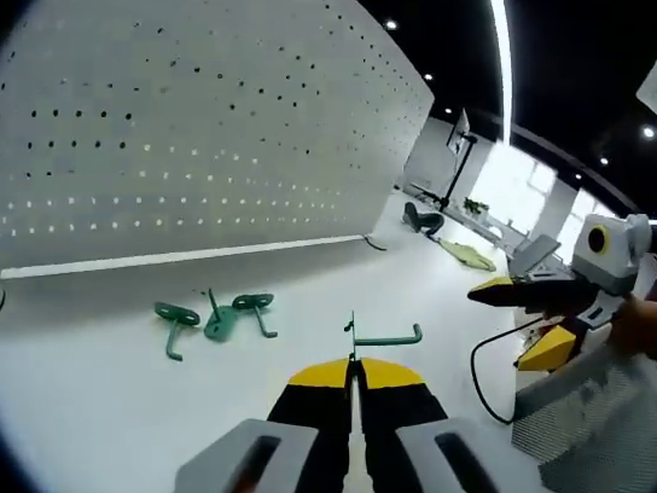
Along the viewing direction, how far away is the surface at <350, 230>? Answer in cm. 52.7 cm
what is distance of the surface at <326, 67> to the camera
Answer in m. 0.257 m
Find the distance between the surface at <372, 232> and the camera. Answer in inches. 25.7 in
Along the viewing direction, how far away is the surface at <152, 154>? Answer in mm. 183 mm
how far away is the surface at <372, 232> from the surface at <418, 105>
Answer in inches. 13.2 in
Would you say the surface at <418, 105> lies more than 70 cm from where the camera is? No
